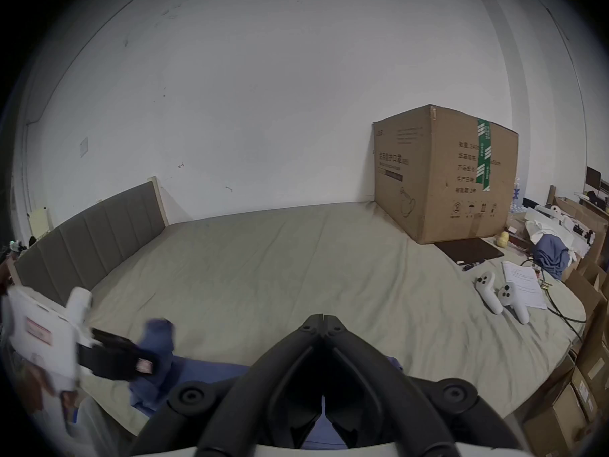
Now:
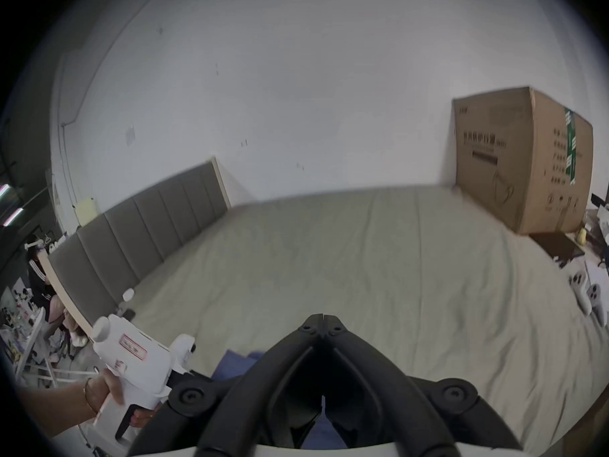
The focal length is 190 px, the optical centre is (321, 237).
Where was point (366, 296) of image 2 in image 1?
[252, 300]
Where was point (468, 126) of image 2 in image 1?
[382, 147]
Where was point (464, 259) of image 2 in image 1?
[349, 269]
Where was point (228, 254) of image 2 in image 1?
[158, 268]
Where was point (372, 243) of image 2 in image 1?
[271, 257]
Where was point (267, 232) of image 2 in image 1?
[192, 249]
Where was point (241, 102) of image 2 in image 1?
[181, 125]
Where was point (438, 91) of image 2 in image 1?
[358, 116]
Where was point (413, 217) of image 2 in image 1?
[317, 233]
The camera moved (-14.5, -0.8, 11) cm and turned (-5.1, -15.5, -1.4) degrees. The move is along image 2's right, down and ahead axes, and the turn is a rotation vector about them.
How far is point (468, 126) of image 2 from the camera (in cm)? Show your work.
Same point in image 1: (382, 147)
Lens distortion: too large to triangulate
Estimated depth ≈ 64.0 cm
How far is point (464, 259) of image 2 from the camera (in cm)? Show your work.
Same point in image 1: (349, 269)
Lens distortion: too large to triangulate
Estimated depth ≈ 40.0 cm
